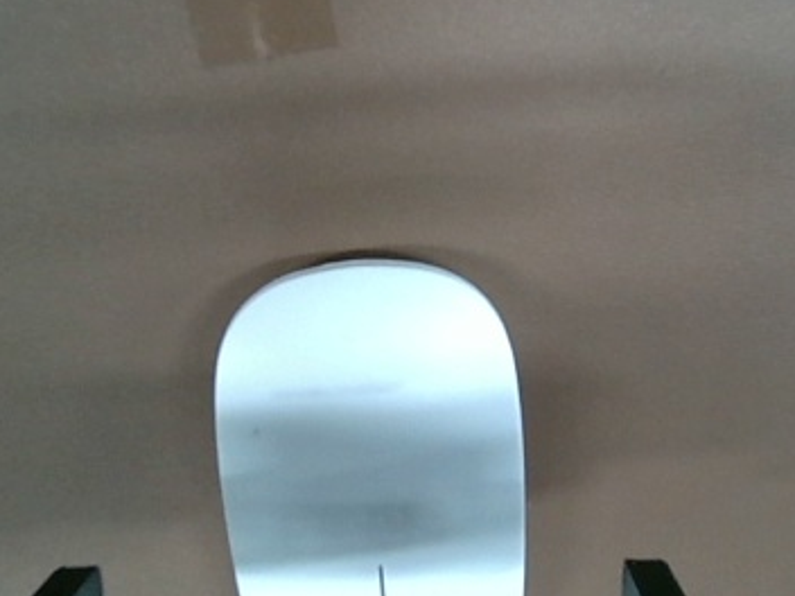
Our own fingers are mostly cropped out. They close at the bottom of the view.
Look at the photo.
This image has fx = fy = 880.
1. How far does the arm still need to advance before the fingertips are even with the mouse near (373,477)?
1.1 cm
